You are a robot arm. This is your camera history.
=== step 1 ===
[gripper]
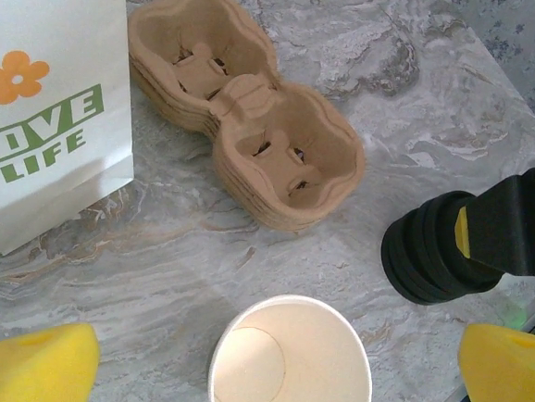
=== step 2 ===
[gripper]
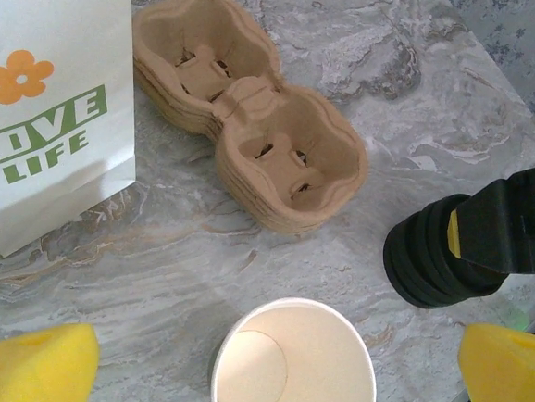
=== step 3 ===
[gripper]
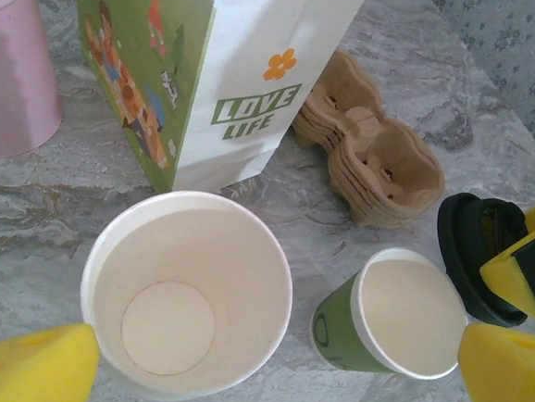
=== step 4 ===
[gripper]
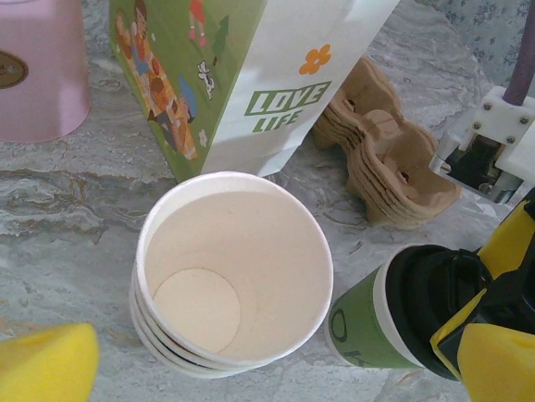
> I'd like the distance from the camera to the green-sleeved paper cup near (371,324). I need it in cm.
25.2
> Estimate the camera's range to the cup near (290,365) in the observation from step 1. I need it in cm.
27.8
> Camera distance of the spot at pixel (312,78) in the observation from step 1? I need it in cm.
40.4
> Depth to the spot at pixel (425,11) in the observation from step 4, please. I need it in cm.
72.3
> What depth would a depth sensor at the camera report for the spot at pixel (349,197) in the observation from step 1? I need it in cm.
36.3
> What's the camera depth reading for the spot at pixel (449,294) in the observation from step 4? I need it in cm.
22.7
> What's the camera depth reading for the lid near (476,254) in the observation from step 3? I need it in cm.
20.8
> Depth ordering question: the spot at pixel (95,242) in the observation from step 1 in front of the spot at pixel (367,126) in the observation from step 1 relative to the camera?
Yep
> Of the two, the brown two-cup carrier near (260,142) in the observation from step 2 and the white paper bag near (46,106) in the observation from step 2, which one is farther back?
brown two-cup carrier
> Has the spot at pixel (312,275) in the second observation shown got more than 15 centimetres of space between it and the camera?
Yep
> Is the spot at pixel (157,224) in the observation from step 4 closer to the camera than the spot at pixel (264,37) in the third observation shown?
Yep
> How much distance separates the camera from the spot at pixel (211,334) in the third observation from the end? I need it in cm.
28.1
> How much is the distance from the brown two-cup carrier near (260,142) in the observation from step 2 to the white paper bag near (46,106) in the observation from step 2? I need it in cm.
16.5
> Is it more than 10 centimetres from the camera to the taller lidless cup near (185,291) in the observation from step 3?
Yep
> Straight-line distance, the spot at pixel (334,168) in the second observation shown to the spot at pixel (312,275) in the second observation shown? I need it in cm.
9.6
